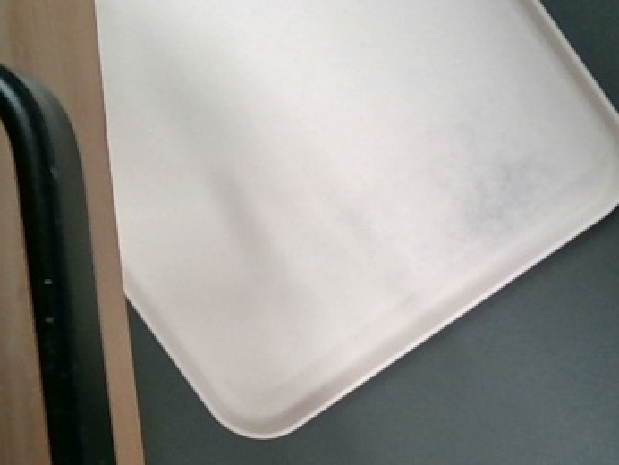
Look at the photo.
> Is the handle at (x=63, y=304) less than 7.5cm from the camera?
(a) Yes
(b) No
b
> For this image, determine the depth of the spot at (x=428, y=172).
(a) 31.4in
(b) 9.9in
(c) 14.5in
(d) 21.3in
c
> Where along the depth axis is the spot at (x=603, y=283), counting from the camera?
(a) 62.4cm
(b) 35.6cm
b
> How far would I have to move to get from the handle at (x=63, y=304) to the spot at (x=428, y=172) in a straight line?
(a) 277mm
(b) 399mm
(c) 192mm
a
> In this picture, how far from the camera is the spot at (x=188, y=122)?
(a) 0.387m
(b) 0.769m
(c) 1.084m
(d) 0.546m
a
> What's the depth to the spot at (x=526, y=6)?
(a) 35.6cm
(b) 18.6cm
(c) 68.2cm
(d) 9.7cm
a
